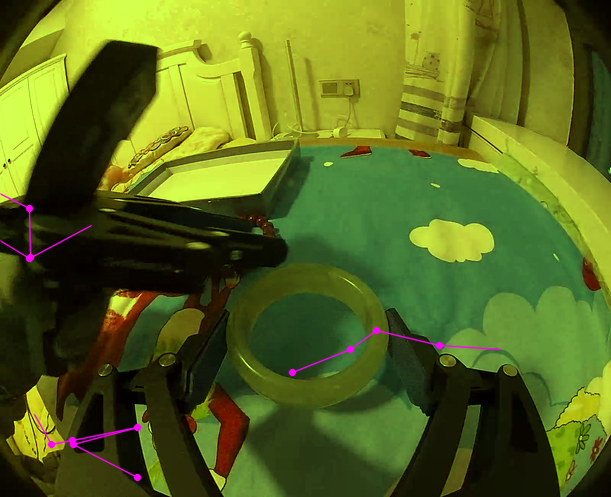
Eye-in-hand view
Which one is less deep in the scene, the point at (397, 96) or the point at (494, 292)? point at (494, 292)
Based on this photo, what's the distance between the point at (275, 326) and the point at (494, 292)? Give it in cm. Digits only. 16.8
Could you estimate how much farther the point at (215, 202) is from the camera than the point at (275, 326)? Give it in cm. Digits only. 8.2
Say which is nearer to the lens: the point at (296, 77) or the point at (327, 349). point at (327, 349)
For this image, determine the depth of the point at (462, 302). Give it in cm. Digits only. 14.0
